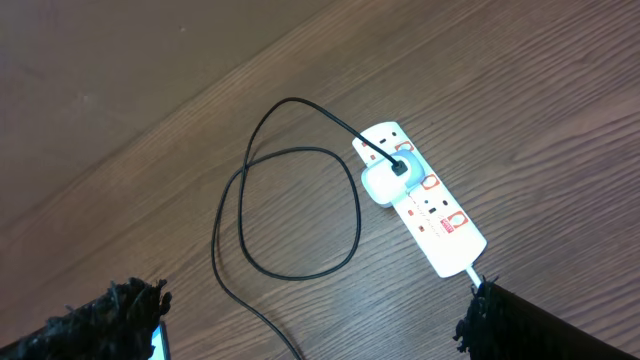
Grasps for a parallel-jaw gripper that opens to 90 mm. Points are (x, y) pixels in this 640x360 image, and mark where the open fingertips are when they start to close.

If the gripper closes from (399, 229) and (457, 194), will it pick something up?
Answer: Yes

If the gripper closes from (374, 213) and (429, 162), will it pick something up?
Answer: Yes

